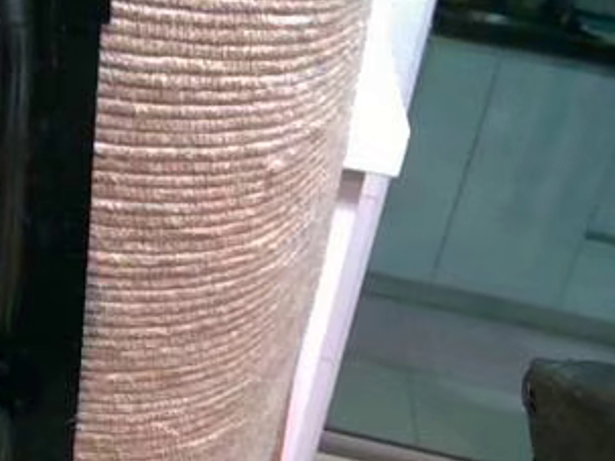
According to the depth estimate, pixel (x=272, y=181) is 10.3 centimetres from the camera.
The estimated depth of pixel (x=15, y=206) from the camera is 8.6 centimetres.
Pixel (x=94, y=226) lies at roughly 8.9 centimetres from the camera.
